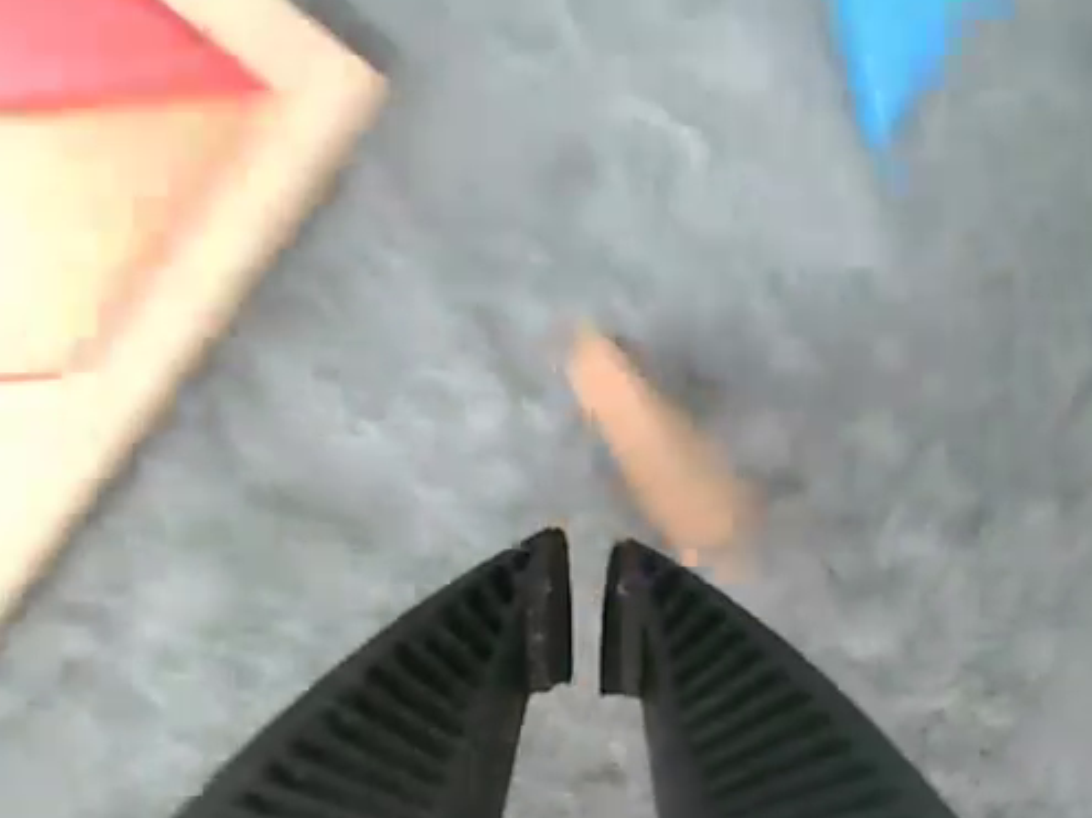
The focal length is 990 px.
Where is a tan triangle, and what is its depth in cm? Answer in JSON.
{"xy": [49, 208], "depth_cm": 13.2}
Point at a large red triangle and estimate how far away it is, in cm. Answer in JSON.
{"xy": [31, 23], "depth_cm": 12.4}
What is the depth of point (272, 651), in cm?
16.3
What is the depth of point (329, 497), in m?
0.157
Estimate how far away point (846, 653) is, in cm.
18.0
